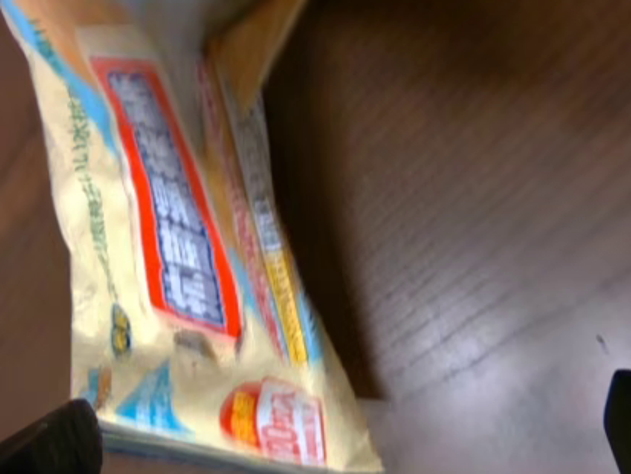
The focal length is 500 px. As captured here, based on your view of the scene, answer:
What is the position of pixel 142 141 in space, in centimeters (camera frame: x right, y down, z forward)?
(-4.8, -2.7, 14.2)

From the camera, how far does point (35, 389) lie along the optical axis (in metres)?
0.248

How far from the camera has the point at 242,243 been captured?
131 mm

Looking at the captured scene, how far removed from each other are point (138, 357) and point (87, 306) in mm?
30

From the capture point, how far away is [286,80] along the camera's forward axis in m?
0.167

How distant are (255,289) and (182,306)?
0.124ft

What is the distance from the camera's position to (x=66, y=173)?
0.171m

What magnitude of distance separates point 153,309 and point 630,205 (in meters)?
0.157

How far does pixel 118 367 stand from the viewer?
0.604 ft

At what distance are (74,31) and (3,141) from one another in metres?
0.100

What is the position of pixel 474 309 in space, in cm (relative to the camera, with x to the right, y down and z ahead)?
(5.6, 2.6, 17.2)

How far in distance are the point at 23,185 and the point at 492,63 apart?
0.189m

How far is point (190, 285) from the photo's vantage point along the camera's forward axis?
6.14 inches

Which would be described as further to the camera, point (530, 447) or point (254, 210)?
point (530, 447)

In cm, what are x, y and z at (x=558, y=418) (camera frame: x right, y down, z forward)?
(8.9, 6.6, 17.5)

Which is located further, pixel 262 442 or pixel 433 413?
pixel 433 413

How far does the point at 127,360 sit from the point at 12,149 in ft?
0.331

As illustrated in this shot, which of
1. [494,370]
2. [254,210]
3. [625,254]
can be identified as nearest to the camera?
[254,210]

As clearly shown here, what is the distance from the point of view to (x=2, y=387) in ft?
0.838

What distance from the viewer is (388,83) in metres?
0.158

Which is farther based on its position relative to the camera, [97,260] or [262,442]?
[97,260]

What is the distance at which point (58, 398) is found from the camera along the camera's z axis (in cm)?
24.6

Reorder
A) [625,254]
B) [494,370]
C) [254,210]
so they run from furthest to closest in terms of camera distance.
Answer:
1. [494,370]
2. [625,254]
3. [254,210]
